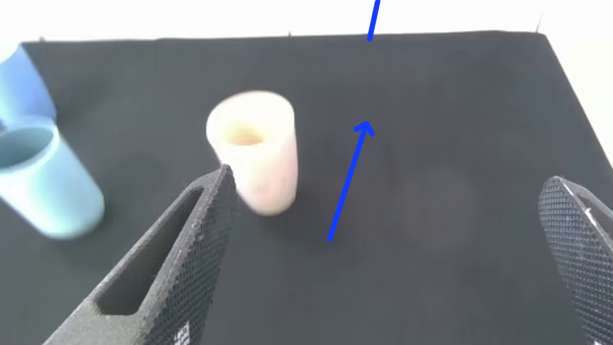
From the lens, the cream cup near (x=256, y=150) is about 36 cm away.
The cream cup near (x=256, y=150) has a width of 8 cm.
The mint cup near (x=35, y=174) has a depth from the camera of 36 cm.
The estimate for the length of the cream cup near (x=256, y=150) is 11 cm.
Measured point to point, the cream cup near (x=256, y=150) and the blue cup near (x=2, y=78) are 35 cm apart.
